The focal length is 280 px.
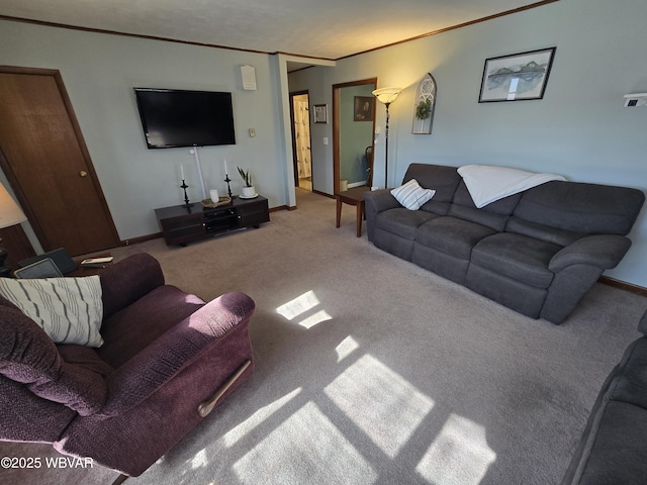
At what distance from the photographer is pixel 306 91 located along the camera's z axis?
540 cm

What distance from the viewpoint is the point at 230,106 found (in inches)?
147

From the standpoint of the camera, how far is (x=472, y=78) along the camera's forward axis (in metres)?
3.04

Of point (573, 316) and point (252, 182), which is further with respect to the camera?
point (252, 182)

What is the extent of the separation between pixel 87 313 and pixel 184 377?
62 cm

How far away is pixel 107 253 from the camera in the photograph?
3.38m

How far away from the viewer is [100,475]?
1.22m

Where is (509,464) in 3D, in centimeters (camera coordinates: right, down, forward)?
(82, 98, 121)

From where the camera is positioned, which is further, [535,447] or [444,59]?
[444,59]

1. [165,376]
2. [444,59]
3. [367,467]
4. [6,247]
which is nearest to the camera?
[165,376]

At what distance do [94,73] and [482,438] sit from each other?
4523 millimetres

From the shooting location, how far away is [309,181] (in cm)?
694

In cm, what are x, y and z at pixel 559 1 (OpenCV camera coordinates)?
(200, -205, 234)

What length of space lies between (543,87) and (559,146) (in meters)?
0.57

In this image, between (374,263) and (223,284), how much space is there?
155 centimetres

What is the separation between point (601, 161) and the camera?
2377mm

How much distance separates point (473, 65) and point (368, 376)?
3.35 metres

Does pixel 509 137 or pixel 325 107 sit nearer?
pixel 509 137

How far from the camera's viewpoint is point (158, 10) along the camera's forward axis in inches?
95.4

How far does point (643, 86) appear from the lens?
82.7 inches

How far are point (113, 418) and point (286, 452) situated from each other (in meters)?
0.74

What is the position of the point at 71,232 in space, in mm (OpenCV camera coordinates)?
(-2956, -113, 3229)

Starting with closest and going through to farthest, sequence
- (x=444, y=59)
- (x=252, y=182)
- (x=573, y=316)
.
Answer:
1. (x=573, y=316)
2. (x=444, y=59)
3. (x=252, y=182)
